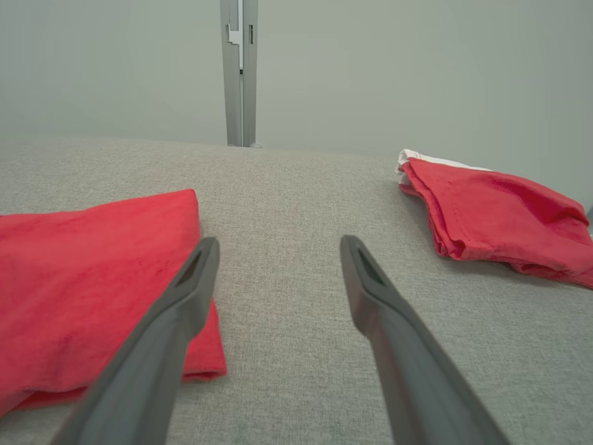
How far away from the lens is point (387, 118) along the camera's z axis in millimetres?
753

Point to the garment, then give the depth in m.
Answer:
(21, 296), 0.149 m

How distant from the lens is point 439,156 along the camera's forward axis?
80.7 cm

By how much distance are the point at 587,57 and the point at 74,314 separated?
3.257 feet

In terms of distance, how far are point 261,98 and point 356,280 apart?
71.7 cm

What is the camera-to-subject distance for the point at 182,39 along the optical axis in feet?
2.091

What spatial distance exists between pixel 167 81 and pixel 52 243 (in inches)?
24.64

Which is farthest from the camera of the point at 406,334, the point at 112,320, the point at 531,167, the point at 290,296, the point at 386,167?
the point at 531,167

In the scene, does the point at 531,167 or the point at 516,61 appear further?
the point at 531,167

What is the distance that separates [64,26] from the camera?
2.001ft

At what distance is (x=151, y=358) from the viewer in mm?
63

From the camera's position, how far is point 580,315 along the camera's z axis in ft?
0.816

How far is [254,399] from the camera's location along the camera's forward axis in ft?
0.550

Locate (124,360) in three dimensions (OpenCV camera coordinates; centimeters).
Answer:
(-3.6, 2.9, 6.1)

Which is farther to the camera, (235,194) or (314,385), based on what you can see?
(235,194)

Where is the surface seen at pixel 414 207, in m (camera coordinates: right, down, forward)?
(0.125, -0.016, 0.339)

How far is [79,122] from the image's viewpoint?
734 mm

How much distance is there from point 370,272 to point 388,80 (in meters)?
0.721
